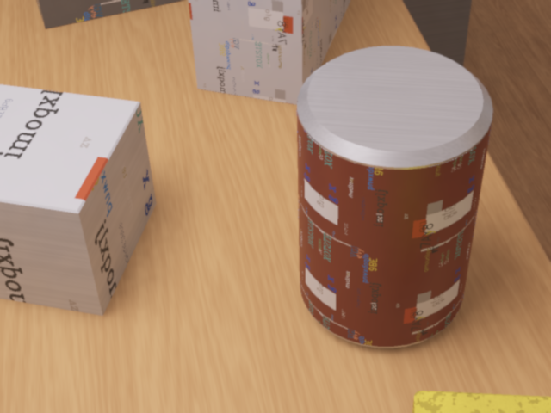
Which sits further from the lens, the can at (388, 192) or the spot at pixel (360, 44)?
the spot at pixel (360, 44)

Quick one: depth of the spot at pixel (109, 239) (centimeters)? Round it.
42 cm

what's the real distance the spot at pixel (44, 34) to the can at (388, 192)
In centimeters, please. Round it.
33 cm

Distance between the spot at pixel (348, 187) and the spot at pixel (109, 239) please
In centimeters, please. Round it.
13 cm

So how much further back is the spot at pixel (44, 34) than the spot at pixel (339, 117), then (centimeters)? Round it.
25 cm

